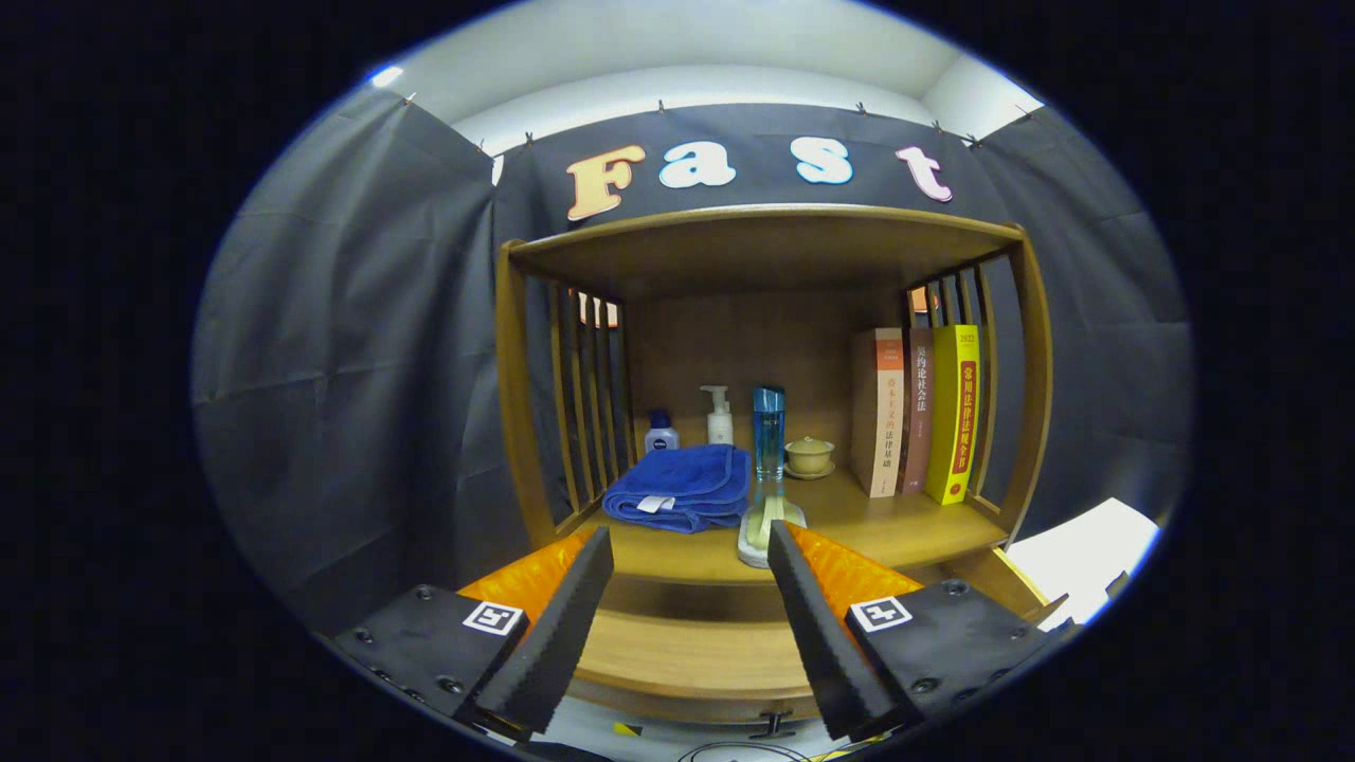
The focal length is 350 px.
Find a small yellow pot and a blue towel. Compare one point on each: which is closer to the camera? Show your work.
Small yellow pot: at (807, 451), depth: about 54.7 cm
Blue towel: at (699, 474), depth: about 45.3 cm
Comparison: 45.3 < 54.7
Closer to the camera: blue towel
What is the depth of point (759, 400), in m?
0.575
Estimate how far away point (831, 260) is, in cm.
41.2
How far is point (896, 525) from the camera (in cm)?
35.1
